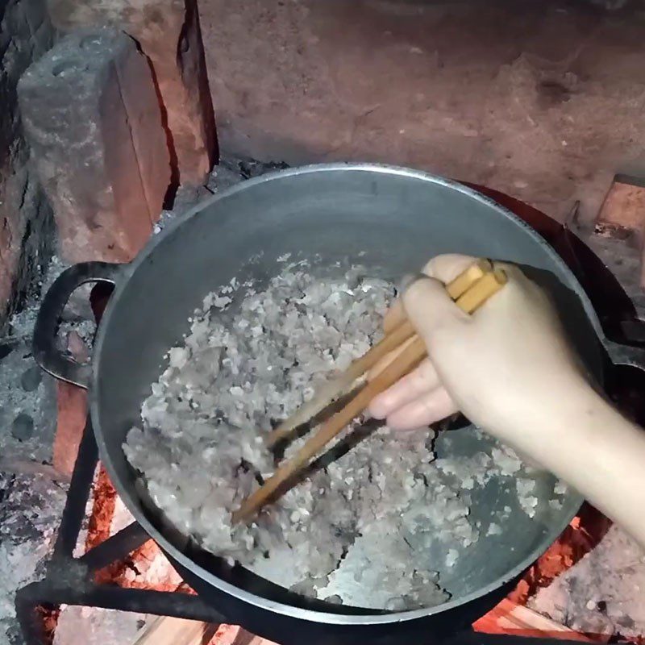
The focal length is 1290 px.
1. How long would the wooden chopsticks be if I held it up to a ruler?
Roughly 22.1 centimeters.
2. I'd like to know the width of the stone block at pixel (97,143).
Roughly 9.9 centimeters.
3. how wide the wok rim is?
Roughly 30.7 centimeters.
4. How far away does the stone block at pixel (97,143) sit from the point where this was shot?
Roughly 93.4 centimeters.
